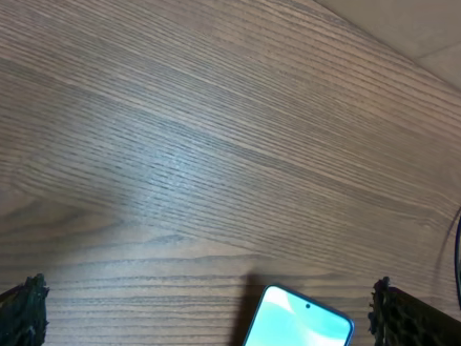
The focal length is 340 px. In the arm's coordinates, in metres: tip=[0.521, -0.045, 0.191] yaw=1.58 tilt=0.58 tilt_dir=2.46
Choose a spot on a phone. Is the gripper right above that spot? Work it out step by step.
Phone: pixel (299, 336)
Going straight down, the gripper lands at: (116, 216)
Error right in the picture: about 0.170 m
Error up in the picture: about -0.121 m
Picture right, in the arm's axes = (cos(yaw), sin(yaw)) = (cos(1.58), sin(1.58)) = (-0.009, 1.000)
Picture up, in the arm's axes = (-sin(yaw), cos(yaw)) = (-1.000, -0.009)
Move = error right * picture right + error up * picture up = 0.170 * (-0.009, 1.000) + (-0.121) * (-1.000, -0.009) = (0.119, 0.171) m
Goal = tip + move = (0.521, -0.045) + (0.119, 0.171) = (0.640, 0.126) m
Length of the move = sqrt(0.119^2 + 0.171^2) = 0.208 m
Lined up (within 0.02 m)? 0.208 >= 0.02, so no
